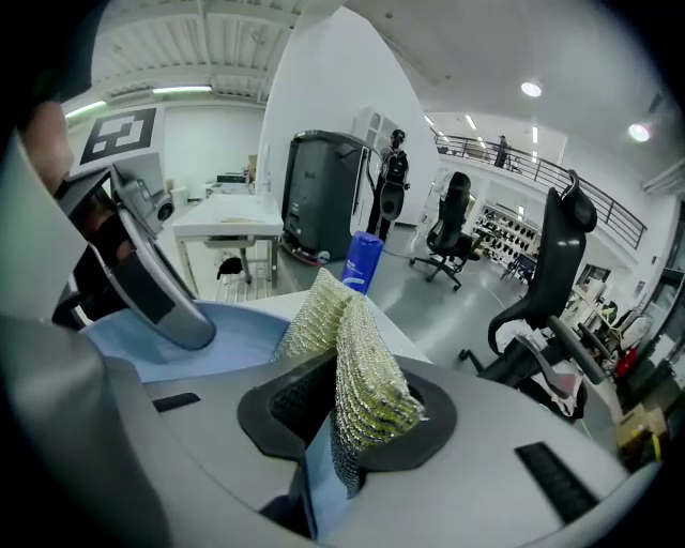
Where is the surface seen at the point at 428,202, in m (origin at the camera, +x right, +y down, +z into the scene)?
(1.925, -1.725, 3.621)

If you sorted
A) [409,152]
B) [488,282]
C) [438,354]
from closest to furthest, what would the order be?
[438,354]
[488,282]
[409,152]

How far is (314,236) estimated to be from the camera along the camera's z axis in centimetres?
123.6

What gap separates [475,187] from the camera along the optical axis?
3.729 metres

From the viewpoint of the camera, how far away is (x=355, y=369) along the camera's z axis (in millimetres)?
70

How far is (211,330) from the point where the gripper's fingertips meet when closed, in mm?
89

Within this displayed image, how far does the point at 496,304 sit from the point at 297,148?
2.737 metres

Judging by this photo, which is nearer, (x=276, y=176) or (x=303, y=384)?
(x=303, y=384)

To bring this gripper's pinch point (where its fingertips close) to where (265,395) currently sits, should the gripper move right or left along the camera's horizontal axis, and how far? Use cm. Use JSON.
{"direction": "left", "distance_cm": 2.8}

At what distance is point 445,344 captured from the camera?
974 mm

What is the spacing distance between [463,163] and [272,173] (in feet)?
17.827

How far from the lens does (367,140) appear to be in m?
1.946

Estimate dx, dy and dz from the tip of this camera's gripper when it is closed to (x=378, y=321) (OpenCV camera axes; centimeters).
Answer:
(6.5, 5.4, 22.9)

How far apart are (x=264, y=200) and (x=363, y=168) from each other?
2.582 feet

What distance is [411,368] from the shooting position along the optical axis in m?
0.075

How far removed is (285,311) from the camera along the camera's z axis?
30.8 cm

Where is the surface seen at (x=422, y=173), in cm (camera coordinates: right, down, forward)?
(159.2, -220.6, 313.3)

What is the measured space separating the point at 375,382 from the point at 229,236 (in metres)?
0.766

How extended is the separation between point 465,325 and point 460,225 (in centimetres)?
92.9

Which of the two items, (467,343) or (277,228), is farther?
(467,343)

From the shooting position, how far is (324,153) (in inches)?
37.16

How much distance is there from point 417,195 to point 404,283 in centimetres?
287.9

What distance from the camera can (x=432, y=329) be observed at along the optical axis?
1075 mm

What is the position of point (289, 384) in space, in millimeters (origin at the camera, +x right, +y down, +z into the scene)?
(-27, 50, 61)

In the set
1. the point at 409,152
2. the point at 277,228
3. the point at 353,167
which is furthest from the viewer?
the point at 409,152

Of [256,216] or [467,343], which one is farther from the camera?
[467,343]

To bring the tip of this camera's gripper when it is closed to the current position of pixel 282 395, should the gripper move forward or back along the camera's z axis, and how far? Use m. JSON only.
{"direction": "back", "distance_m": 0.051}
